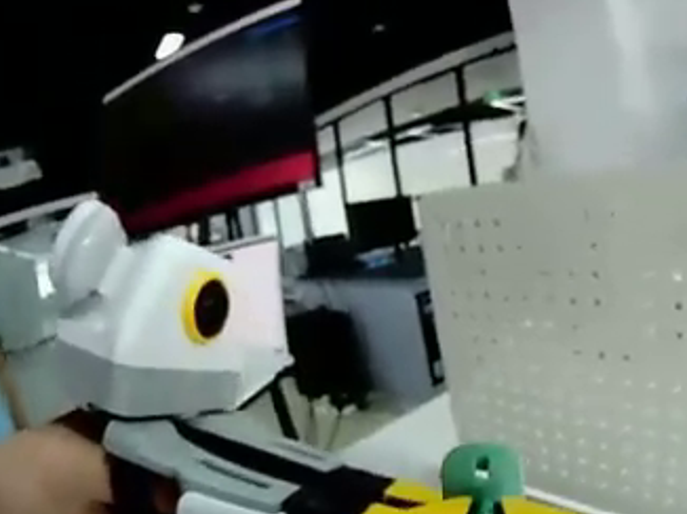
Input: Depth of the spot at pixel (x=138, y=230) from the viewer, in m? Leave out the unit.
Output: 0.91
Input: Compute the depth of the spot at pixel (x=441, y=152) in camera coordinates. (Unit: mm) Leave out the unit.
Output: 4293
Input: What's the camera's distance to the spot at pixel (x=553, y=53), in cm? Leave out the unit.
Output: 244
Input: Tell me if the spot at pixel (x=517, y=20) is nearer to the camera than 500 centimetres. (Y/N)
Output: Y
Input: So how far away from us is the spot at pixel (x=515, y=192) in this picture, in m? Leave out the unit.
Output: 0.40
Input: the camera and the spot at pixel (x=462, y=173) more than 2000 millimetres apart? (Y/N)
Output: Y
